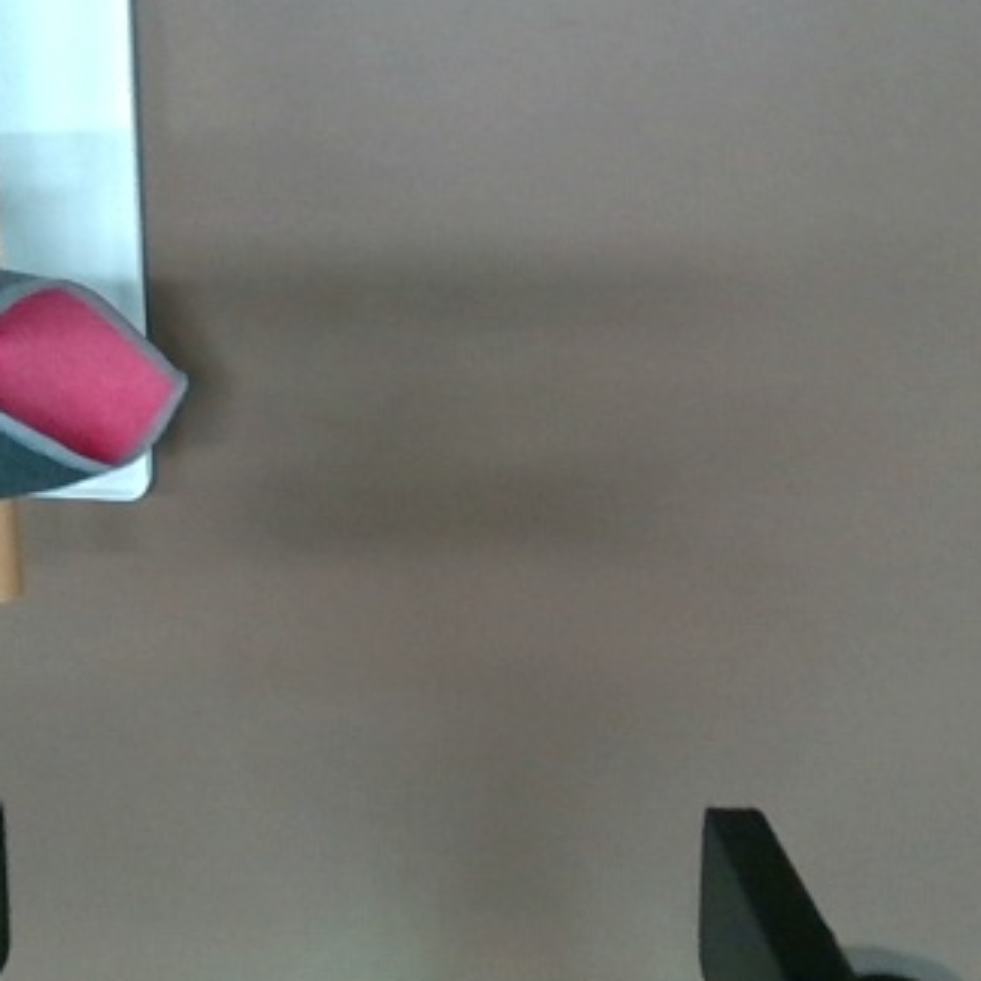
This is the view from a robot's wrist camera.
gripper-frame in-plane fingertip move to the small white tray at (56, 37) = 14.1 cm left / 17.3 cm up
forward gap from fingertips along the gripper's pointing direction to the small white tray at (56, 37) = 31.9 cm
